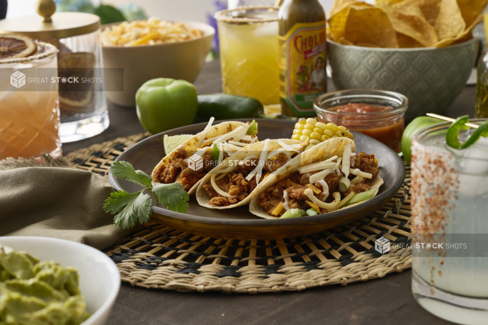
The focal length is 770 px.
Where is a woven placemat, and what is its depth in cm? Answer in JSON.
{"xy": [254, 255], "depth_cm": 61.6}
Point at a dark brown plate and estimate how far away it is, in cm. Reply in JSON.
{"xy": [242, 216], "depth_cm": 66.5}
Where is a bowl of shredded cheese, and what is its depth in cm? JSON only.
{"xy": [153, 53], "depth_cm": 95.8}
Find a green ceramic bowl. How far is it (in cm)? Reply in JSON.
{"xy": [407, 73], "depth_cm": 86.2}
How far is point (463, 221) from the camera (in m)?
0.523
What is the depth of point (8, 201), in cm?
64.7
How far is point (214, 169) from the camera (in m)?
0.697
